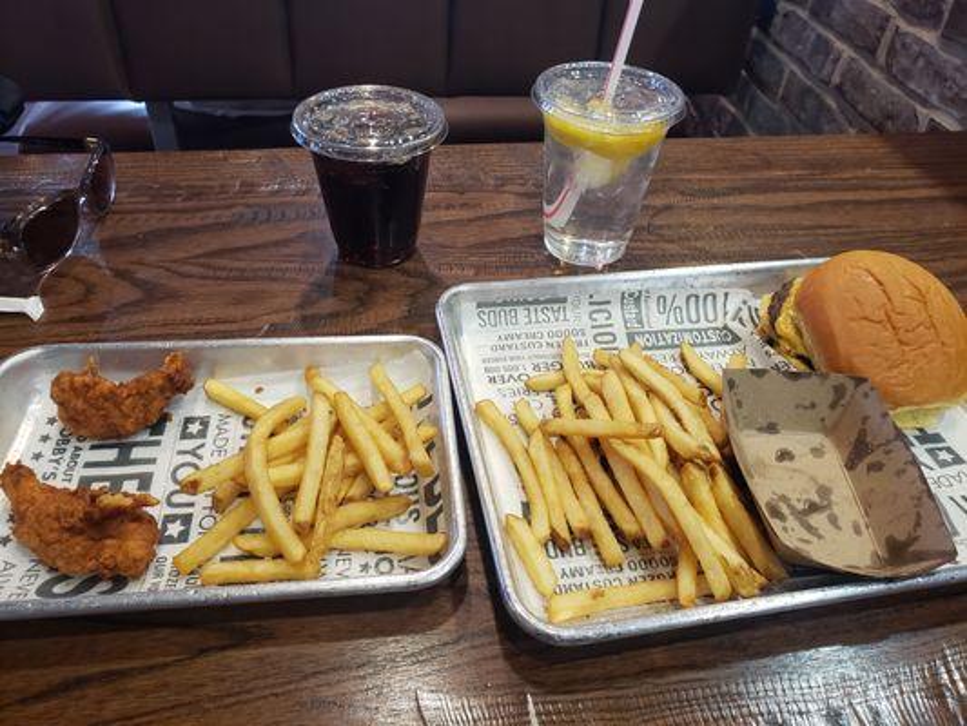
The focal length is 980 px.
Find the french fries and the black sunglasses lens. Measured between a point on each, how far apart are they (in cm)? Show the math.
French fries: pixel (644, 472), depth: about 47.3 cm
Black sunglasses lens: pixel (51, 231), depth: about 62.3 cm
Gap across the image: about 37.7 cm
Depth gap = 62.3 - 47.3 = 15.0 cm
Total distance = sqrt(gap across the image^2 + depth gap^2) = sqrt(37.7^2 + 15.0^2) = 40.6 cm
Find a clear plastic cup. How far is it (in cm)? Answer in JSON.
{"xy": [599, 155], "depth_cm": 58.5}
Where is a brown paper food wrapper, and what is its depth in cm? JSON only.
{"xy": [833, 474], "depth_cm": 51.7}
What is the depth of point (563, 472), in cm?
49.5
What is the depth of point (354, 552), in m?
0.46
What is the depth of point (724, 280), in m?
0.63
